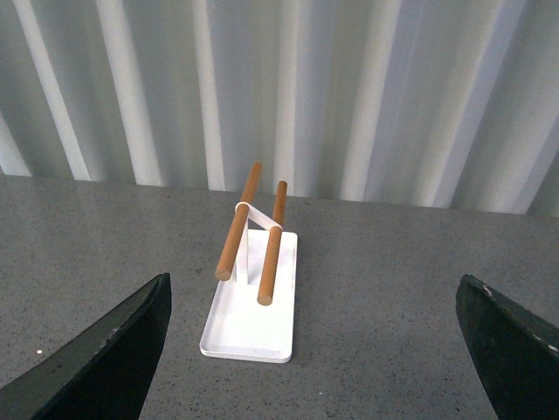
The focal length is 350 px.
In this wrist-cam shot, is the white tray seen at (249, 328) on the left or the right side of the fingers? left
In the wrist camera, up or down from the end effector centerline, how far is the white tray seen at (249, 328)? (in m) down by 0.264
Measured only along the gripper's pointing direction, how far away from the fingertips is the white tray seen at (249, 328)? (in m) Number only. 0.223
